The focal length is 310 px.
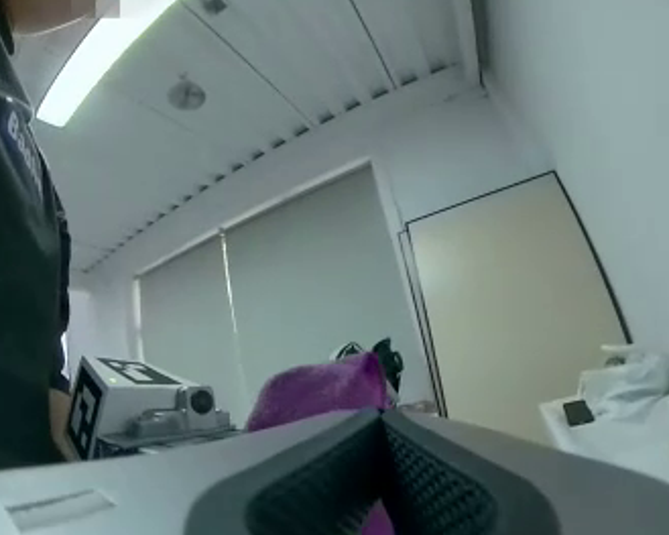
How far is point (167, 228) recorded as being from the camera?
340.0 cm

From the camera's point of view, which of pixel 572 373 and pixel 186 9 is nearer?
pixel 572 373

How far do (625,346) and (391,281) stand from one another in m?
1.689

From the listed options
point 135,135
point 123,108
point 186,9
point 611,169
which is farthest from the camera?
point 135,135

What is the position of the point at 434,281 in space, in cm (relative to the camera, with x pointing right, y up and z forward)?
(52.6, -7.8, 156.8)

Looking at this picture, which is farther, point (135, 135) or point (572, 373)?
point (135, 135)

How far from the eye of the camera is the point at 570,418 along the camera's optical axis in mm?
694

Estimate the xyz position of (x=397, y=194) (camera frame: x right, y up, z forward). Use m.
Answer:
(0.457, 0.545, 2.197)

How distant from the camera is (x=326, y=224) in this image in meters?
2.633

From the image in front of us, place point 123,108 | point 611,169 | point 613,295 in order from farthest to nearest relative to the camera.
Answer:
point 123,108 > point 613,295 > point 611,169

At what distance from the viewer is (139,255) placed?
144.75 inches

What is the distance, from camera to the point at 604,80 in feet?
2.054

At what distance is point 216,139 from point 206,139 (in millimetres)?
81

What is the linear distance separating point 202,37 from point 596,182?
2144mm

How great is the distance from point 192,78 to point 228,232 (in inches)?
65.40

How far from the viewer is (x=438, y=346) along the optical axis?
1455 millimetres

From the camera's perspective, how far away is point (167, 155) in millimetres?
2423

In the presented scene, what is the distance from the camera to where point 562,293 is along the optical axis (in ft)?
3.897

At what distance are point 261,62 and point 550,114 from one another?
171.7cm

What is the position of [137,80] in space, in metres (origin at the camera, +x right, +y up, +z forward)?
(-1.280, 1.139, 1.641)

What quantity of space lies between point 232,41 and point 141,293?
339.0 cm

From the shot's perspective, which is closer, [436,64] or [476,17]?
[476,17]

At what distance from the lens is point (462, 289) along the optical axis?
4.824 feet
